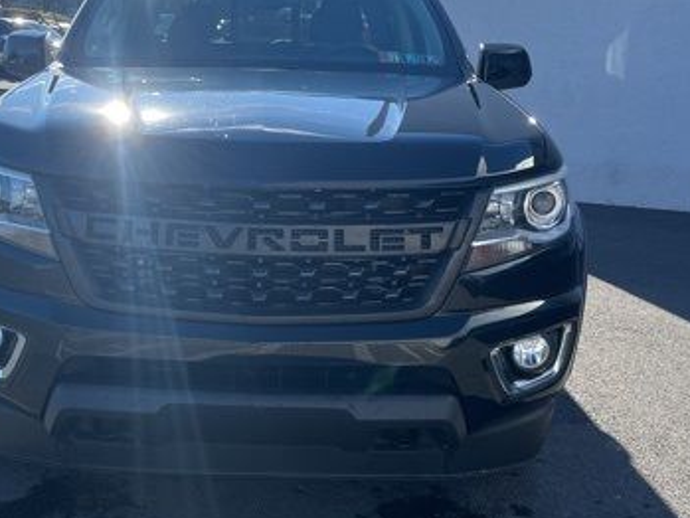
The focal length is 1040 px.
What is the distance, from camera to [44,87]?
3.61 metres

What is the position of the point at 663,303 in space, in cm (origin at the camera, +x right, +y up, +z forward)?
(198, -28, 679)

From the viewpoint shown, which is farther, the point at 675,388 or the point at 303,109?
the point at 675,388

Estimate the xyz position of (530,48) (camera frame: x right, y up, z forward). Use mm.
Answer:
(1877, 2144, 10831)

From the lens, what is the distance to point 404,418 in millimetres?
2857

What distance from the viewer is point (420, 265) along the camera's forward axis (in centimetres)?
292

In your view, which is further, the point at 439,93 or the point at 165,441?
the point at 439,93

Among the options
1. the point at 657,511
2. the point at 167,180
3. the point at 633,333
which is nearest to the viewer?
the point at 167,180

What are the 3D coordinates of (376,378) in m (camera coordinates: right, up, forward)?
(0.08, -0.32, 2.86)

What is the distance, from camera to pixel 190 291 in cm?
283

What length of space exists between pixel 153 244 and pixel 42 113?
2.25 ft

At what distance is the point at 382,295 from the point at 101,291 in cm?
77

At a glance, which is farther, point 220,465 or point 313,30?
point 313,30

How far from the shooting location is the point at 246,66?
13.5ft

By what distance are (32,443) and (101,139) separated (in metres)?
0.90

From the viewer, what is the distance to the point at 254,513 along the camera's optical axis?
3.47 meters

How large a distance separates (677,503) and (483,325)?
1.36 m

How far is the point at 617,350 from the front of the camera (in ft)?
18.5

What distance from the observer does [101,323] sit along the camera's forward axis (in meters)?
2.78

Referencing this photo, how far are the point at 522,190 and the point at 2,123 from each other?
1.57 meters

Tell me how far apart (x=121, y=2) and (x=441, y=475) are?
2.67 metres

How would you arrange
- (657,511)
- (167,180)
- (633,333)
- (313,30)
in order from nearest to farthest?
(167,180)
(657,511)
(313,30)
(633,333)

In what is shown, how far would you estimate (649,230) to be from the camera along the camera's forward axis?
9.47 m
